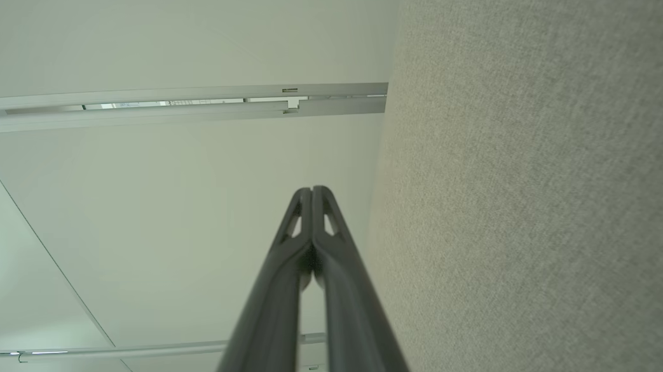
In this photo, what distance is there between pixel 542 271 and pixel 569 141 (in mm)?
66

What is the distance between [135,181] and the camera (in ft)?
2.449

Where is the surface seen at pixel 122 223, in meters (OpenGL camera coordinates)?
(-0.570, -0.105, -0.809)

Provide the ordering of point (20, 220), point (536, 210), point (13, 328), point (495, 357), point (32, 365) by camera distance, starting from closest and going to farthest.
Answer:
1. point (536, 210)
2. point (495, 357)
3. point (20, 220)
4. point (13, 328)
5. point (32, 365)

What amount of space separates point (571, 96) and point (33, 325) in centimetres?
152.1

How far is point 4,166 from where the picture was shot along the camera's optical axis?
2.165ft

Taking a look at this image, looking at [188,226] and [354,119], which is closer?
[354,119]

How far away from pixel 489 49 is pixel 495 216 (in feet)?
0.336

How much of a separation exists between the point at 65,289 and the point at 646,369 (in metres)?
1.261

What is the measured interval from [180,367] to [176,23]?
1.280 m

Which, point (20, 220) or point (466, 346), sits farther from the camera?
point (20, 220)

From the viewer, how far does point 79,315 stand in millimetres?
990

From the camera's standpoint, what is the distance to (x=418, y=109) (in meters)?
0.296

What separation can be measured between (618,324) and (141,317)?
1255 millimetres

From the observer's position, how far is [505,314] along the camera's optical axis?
195 mm

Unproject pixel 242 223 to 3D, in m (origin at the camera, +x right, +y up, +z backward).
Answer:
(-0.253, -0.108, -0.883)

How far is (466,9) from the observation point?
0.711ft

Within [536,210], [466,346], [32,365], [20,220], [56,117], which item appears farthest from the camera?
[32,365]

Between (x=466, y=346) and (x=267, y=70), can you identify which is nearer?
(x=466, y=346)

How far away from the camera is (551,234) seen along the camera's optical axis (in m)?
0.161

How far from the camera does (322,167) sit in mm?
822

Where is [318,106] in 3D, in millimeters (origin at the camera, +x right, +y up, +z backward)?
(-31, 185, -727)

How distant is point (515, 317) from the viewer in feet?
0.615
